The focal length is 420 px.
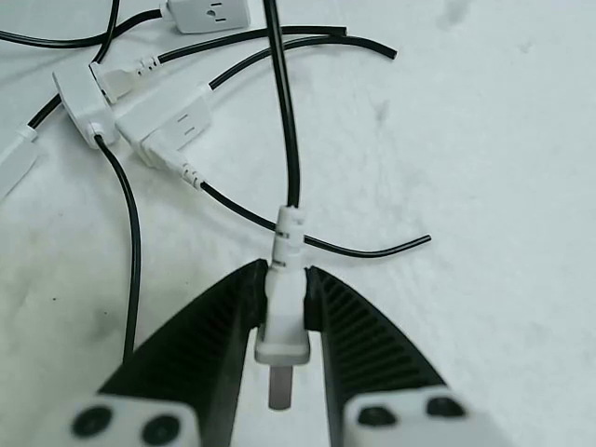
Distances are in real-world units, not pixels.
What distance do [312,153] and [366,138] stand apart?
0.03 metres

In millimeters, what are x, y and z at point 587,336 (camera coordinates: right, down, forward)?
(135, 55, 194)

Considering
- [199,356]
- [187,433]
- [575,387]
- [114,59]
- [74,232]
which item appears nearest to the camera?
[187,433]

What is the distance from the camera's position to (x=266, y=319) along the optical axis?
124mm

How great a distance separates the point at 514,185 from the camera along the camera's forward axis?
226 millimetres

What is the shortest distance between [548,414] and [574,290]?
59 millimetres

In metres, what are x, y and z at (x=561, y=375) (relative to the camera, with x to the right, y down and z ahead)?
(0.119, 0.070, 0.189)

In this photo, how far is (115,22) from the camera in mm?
291

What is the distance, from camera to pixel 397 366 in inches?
3.61

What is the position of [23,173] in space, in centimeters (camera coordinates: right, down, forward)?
(-16.1, -2.6, 25.4)

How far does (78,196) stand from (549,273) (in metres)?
0.26

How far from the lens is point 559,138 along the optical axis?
9.22 inches

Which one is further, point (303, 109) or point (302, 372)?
point (303, 109)

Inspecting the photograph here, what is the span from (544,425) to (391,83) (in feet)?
0.63

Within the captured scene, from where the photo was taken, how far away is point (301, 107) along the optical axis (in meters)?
0.26

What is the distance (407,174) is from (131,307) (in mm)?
160

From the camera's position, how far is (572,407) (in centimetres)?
18.3

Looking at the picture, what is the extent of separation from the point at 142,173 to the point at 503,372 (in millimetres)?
214

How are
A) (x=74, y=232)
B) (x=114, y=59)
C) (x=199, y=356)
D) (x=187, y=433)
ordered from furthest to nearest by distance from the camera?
(x=114, y=59) > (x=74, y=232) > (x=199, y=356) > (x=187, y=433)

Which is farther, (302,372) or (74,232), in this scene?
(74,232)

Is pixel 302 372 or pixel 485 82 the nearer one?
pixel 302 372

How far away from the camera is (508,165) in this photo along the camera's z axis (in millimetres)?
230

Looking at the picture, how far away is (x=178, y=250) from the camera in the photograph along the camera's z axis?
0.23 meters
